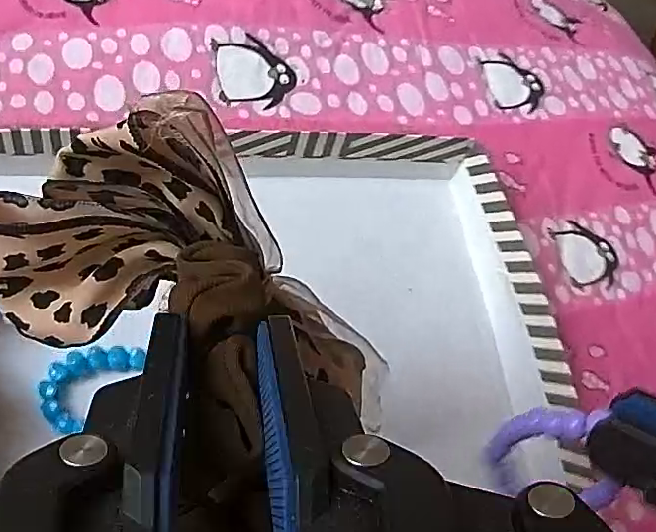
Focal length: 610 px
For this image, determine the depth of the spot at (170, 142). 0.130m
Is the spot at (3, 266) less than 0.25m from the camera? (Y/N) Y
Ranking the spot at (404, 515) and the spot at (41, 82) by distance from the camera, which comes out farther? the spot at (41, 82)
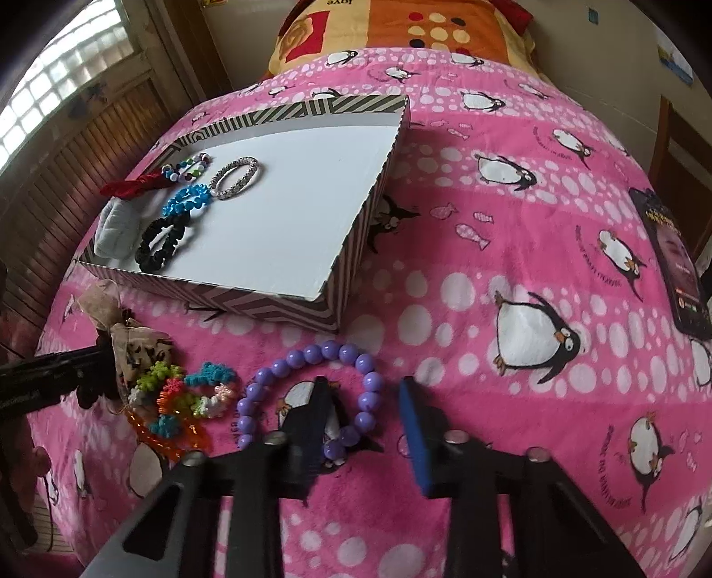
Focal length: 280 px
For this image, determine the depth of the spot at (420, 495). 0.090m
Is the spot at (556, 136) less than 0.35m from the camera? (Y/N) Y
Ranking the spot at (271, 229) and the spot at (481, 276) by distance from the camera, which comes out farther? the spot at (271, 229)
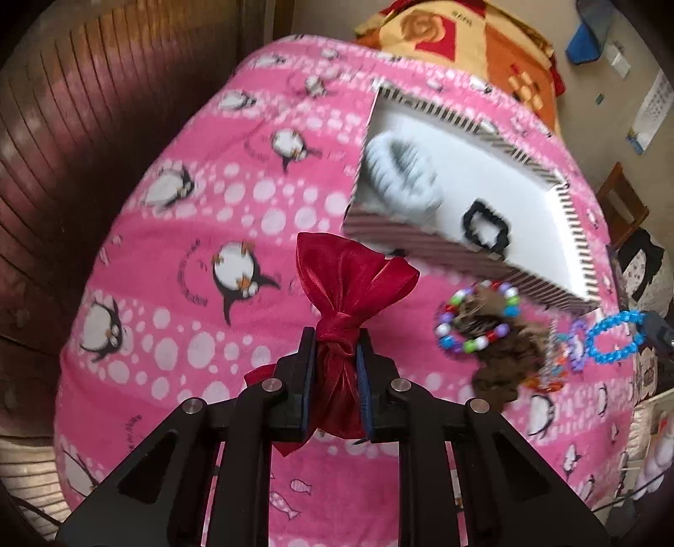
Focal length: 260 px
For this image, determine the depth of the spot at (448, 118). 0.279m
Is the spot at (319, 346) less than 0.2m from the camera? (Y/N) Y
Ranking the spot at (207, 276) and the spot at (185, 90) by distance from the camera, which comes out farther? the spot at (185, 90)
